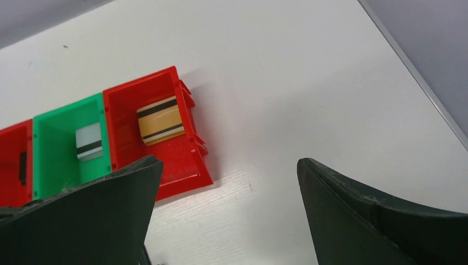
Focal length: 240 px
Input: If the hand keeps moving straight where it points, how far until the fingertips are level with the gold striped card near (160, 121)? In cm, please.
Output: about 18.5 centimeters
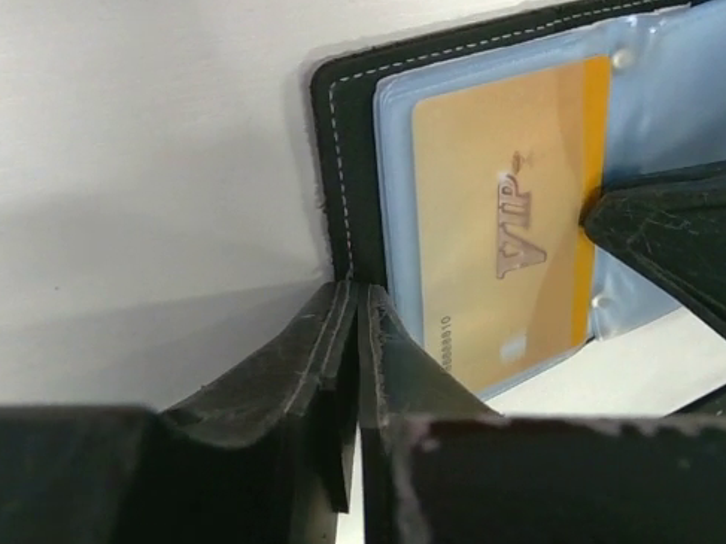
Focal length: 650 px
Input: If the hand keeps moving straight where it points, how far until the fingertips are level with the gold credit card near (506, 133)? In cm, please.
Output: about 2.7 centimeters
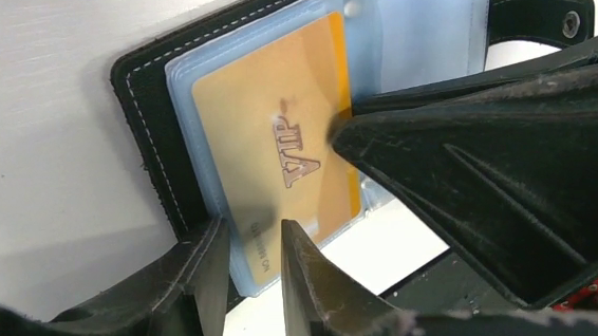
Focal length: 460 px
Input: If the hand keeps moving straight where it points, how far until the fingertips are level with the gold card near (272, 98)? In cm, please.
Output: about 2.4 centimeters
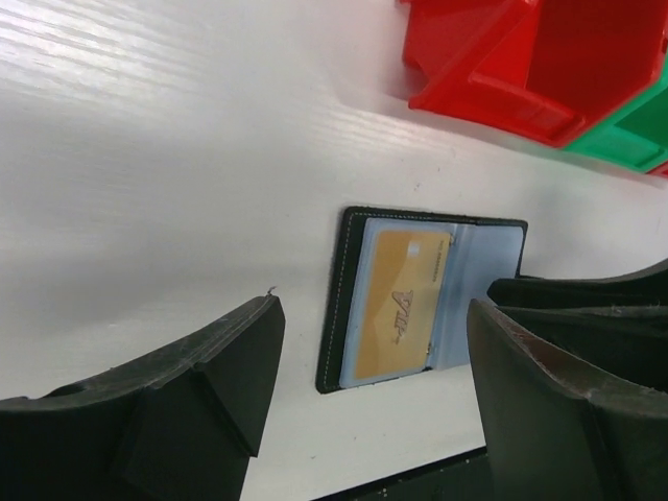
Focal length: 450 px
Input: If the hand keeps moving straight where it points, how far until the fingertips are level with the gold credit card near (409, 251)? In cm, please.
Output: about 8.1 centimeters
